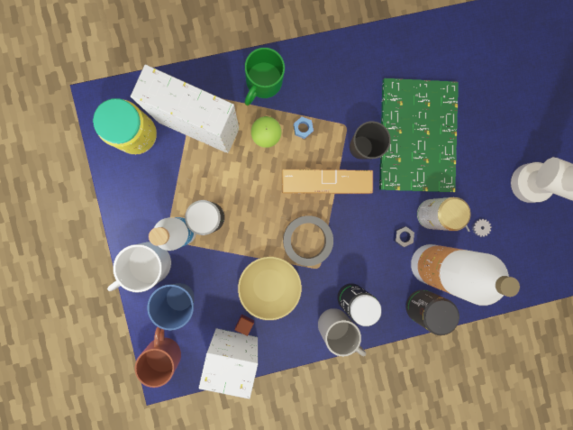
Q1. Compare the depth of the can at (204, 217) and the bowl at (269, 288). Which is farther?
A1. bowl

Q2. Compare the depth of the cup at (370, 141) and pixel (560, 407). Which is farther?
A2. pixel (560, 407)

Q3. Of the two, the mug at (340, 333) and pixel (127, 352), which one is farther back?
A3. pixel (127, 352)

